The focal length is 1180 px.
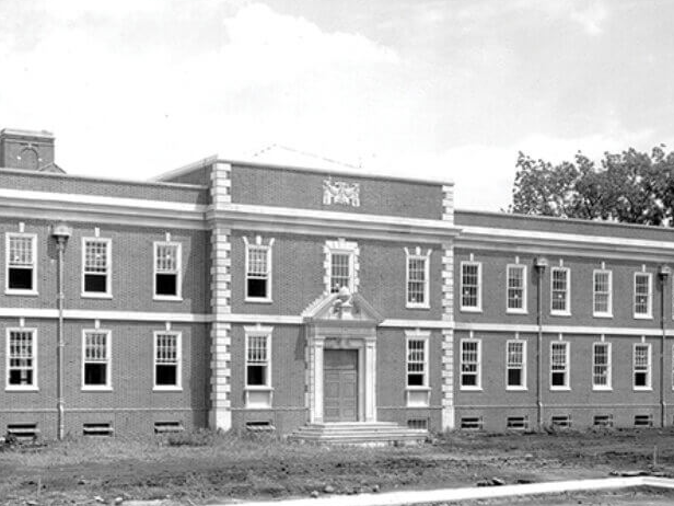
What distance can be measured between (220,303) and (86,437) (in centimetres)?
614

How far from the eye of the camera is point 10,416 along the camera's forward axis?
35.5 meters

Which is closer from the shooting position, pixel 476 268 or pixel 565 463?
pixel 565 463

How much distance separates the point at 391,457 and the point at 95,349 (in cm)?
1059

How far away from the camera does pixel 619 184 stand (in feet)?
225

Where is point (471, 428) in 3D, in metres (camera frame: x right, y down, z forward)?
(5.05, 6.62, 44.50)

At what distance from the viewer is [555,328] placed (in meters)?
47.3

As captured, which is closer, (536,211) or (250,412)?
(250,412)

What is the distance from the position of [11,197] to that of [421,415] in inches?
644

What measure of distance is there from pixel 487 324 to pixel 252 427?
11410 millimetres

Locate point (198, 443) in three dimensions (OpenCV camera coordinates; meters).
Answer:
(-4.09, 5.61, 34.70)

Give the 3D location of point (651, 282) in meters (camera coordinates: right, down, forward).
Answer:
(13.30, 1.23, 50.25)

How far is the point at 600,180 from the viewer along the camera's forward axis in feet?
227

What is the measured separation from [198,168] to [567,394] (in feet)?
59.1

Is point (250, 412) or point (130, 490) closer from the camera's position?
point (130, 490)

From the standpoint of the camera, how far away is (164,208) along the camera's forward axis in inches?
1501

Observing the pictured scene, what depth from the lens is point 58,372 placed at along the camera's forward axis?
36290 mm

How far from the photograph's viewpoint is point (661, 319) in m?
50.2

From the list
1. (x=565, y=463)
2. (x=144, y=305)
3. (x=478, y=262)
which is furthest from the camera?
(x=478, y=262)

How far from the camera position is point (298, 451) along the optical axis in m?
33.5

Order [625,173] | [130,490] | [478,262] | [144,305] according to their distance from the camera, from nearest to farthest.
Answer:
[130,490] → [144,305] → [478,262] → [625,173]

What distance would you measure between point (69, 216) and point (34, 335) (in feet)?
12.7

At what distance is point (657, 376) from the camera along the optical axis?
165ft
